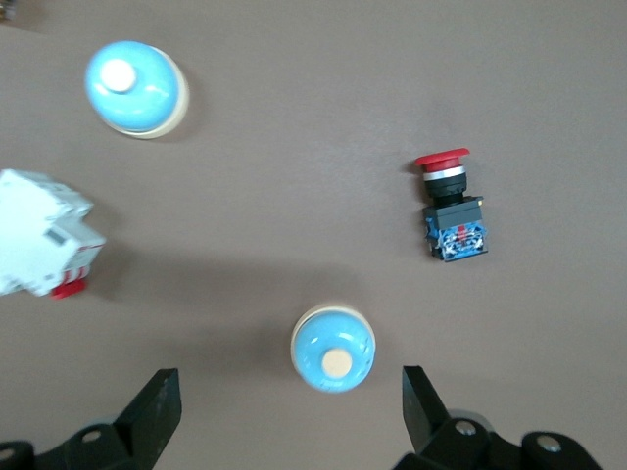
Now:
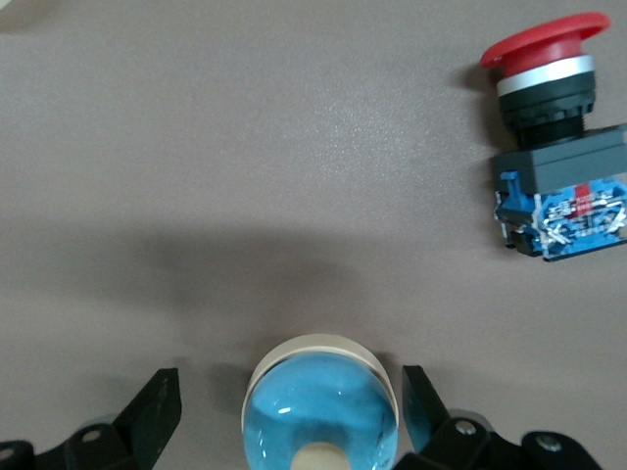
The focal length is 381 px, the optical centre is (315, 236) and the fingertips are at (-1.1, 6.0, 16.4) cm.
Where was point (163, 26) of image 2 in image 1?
[252, 140]
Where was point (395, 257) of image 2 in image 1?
[373, 260]
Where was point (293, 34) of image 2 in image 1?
[320, 143]
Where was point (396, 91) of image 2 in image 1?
[374, 174]
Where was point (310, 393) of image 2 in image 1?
[328, 330]
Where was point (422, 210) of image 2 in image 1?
[387, 236]
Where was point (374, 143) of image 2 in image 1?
[362, 201]
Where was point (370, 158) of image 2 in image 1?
[360, 208]
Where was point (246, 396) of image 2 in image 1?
[294, 333]
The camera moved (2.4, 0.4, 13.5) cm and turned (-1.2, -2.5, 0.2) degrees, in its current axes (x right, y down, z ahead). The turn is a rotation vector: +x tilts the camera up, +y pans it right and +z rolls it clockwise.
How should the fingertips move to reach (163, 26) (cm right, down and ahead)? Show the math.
Same point in image 1: (252, 140)
Lens distortion: small
With the camera's turn undone = (252, 140) rotated by (1.2, 2.5, -0.2) degrees = (268, 132)
Parallax in y = 132 - 26 = 106 px
Pixels from centre = 132 - 236 = -104 px
Depth = (focal length · move down - pixels from centre · move ahead) / parallax = (381 · 0.4 - (-104) · 13.5) / 106 = (152.4 - (-1404)) / 106 = 1556.4 / 106 = 14.7 cm
Right of the camera ≈ -5.9 cm
Down from the camera ≈ -8.3 cm
Offset = (right, down, depth) - fingertips = (-5.9, -8.3, 14.7) - (-1.1, 6.0, 16.4) = (-4.8, -14.3, -1.7) cm
Between the fingers? no
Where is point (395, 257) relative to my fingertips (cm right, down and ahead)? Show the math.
Same point in image 1: (373, 260)
Lens distortion: small
With the camera's turn undone = (373, 260) rotated by (1.2, 2.5, -0.2) degrees = (390, 252)
Parallax in x = 390 - 395 = -5 px, too small to triangulate
Depth by eye ≈ 15.7 cm
Right of the camera = (x - centre x) · depth / focal length = (395 - 315) · 15.7 / 381 = 3.3 cm
Down from the camera = (y - centre y) · depth / focal length = (257 - 236) · 15.7 / 381 = 0.9 cm
Offset = (right, down, depth) - fingertips = (3.3, 0.9, 15.7) - (-1.1, 6.0, 16.4) = (4.4, -5.1, -0.7) cm
Between the fingers? no
